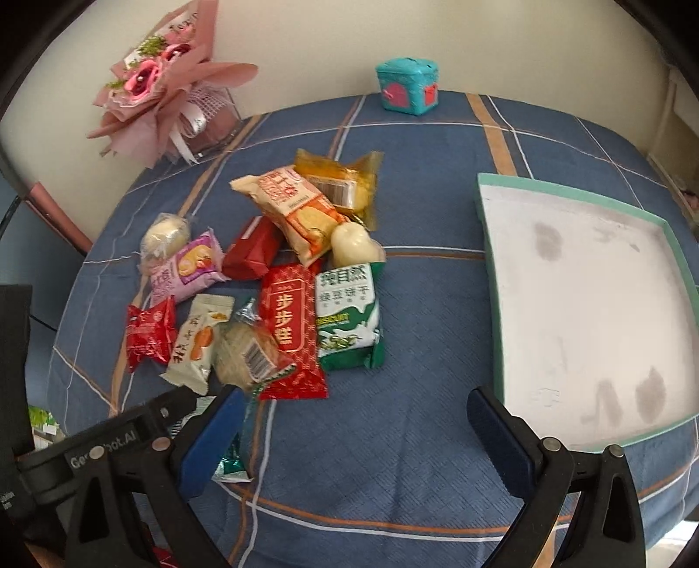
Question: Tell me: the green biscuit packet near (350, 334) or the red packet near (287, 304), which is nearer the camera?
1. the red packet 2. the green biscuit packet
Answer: 2. the green biscuit packet

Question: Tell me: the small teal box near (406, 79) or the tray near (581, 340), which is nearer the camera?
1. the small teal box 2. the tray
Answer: 2. the tray

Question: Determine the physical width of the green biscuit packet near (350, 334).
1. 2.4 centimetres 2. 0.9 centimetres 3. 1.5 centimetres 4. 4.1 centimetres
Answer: 4. 4.1 centimetres

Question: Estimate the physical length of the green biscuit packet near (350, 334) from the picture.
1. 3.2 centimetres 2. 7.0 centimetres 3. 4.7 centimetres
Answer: 2. 7.0 centimetres

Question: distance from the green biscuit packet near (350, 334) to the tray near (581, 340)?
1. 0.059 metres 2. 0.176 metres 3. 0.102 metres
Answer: 2. 0.176 metres

